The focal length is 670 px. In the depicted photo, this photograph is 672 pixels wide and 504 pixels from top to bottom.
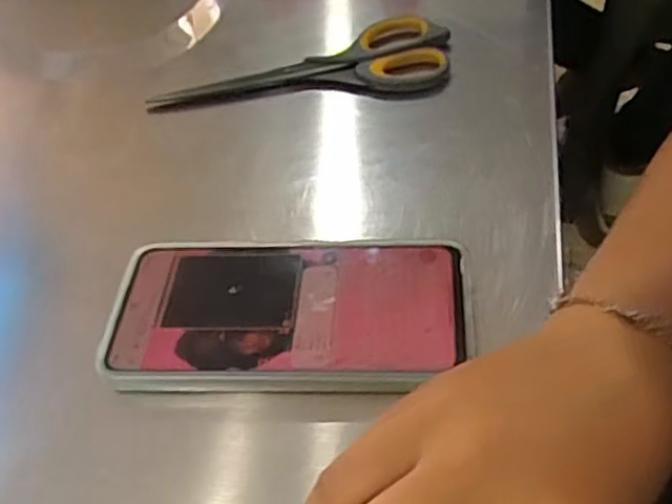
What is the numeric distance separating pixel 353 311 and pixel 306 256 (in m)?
0.04

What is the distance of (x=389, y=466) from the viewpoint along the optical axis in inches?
7.64

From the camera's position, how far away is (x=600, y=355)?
208mm

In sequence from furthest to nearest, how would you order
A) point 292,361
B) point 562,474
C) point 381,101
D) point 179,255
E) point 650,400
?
point 381,101 > point 179,255 > point 292,361 > point 650,400 > point 562,474

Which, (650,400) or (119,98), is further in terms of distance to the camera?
(119,98)

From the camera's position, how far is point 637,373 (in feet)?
0.66

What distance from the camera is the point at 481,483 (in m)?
0.18

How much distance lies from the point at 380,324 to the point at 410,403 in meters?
0.09

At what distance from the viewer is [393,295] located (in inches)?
12.26

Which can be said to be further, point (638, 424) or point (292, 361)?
point (292, 361)

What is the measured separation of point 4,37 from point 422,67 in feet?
2.34

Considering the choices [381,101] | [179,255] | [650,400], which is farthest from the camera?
[381,101]

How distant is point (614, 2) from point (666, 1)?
0.270 feet

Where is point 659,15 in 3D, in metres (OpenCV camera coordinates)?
(0.550, -0.402, 1.124)

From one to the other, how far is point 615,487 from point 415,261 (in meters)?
0.16

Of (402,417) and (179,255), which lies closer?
(402,417)

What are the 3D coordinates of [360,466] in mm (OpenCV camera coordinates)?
(7, 65, 199)

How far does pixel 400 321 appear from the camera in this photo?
0.986 ft

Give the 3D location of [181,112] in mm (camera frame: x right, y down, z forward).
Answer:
(-101, -91, 447)

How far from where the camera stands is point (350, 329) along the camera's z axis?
300mm

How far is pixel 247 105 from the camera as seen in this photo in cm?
44.7

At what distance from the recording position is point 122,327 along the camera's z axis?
0.31 m

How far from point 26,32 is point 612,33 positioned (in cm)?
92.5
